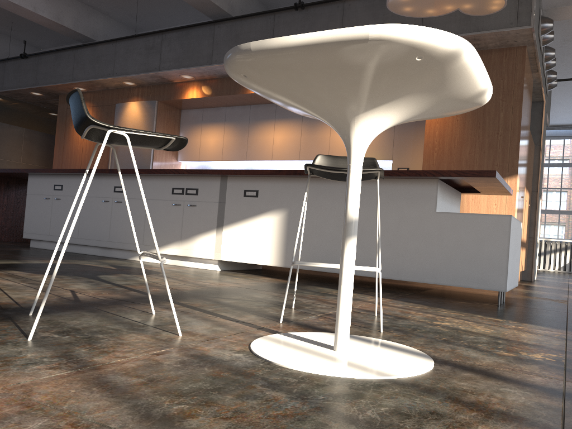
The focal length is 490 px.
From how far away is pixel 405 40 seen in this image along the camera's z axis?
1.28 meters

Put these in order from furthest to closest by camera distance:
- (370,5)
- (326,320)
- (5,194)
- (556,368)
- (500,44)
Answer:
(5,194)
(370,5)
(500,44)
(326,320)
(556,368)

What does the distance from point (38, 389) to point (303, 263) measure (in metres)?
1.31

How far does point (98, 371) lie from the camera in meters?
1.27

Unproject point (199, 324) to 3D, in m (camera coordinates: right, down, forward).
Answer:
(-0.44, 0.40, 2.01)

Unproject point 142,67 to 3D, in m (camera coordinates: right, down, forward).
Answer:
(-2.56, -2.45, 7.66)

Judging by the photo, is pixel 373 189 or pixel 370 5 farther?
pixel 370 5

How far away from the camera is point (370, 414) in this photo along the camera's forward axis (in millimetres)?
1105

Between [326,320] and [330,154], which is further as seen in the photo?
[330,154]

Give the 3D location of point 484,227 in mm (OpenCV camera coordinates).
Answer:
(1297, 17, 3614)

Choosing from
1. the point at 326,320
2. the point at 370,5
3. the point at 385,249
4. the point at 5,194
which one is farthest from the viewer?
the point at 5,194

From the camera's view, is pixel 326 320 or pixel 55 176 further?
pixel 55 176

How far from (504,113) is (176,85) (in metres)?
5.04

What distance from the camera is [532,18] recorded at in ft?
16.6

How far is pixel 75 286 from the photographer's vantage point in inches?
113

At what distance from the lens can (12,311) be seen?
77.7 inches

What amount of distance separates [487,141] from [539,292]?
177 cm

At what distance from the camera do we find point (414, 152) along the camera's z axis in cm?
662

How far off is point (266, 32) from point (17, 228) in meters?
4.54

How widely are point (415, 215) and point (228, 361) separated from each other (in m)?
2.66

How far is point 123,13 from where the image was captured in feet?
27.8

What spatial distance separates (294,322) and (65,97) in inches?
347

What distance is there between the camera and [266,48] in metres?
1.43
